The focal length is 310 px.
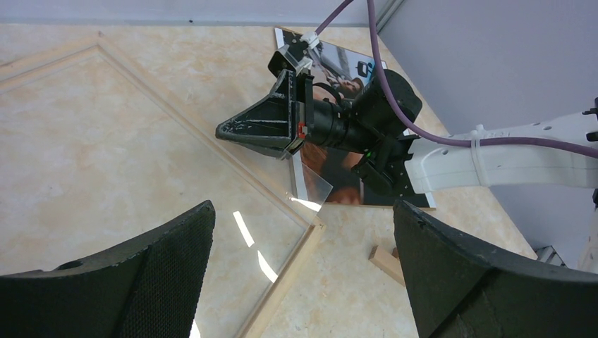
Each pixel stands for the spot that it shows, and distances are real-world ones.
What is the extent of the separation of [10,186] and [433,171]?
0.467 metres

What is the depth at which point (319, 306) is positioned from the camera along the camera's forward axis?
0.406 m

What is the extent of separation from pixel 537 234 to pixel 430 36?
561 millimetres

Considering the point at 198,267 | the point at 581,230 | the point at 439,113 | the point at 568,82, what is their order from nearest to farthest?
the point at 198,267, the point at 568,82, the point at 581,230, the point at 439,113

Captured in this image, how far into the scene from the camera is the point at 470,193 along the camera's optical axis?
676mm

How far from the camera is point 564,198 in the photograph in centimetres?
66.6

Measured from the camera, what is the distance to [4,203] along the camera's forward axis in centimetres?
31.2

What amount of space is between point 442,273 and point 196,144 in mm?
404

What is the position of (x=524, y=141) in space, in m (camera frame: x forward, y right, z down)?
(0.298, 0.217, -0.028)

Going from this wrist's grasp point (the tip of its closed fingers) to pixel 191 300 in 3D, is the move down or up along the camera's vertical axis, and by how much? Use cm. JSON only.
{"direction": "down", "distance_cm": 3.1}

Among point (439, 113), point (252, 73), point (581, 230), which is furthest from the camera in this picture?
point (439, 113)

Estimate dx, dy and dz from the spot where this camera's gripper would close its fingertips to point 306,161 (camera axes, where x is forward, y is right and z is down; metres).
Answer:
(0.359, 0.004, -0.032)

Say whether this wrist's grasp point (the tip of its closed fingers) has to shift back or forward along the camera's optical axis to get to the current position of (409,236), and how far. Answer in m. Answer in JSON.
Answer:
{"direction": "back", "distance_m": 0.025}

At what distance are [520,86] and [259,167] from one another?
24.19 inches

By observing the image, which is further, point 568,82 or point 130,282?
point 568,82

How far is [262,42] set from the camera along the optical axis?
610mm

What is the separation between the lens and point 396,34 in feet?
2.838

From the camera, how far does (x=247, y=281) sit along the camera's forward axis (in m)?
0.381

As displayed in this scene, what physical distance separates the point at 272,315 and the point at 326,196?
199 mm

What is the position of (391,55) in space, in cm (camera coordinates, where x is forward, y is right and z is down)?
(82.1, 23.7, -30.6)

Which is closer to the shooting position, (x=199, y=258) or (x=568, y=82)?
(x=199, y=258)

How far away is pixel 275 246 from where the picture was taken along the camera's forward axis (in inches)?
16.48

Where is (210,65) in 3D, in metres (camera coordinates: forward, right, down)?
(0.522, -0.161, -0.178)

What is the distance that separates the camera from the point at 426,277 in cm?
10.7

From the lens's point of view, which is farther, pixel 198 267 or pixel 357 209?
pixel 357 209

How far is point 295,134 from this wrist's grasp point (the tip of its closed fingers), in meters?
0.198

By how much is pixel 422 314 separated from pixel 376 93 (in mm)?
276
